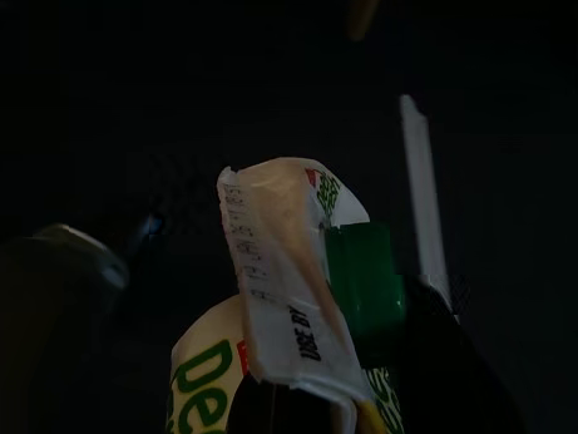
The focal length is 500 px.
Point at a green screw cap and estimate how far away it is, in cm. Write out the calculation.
Position in the image: (366, 284)
Edges: (351, 225), (386, 365)
Apparent span = sqrt((386 - 351)**2 + (365 - 225)**2) = 144 px
True span ~ 2.5 cm
Distance from the camera = focal length * true span / apparent span = 500 * 2.5 / 144 = 8.7 cm
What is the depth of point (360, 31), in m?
0.67
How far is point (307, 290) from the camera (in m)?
0.08
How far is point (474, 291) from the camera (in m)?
0.73
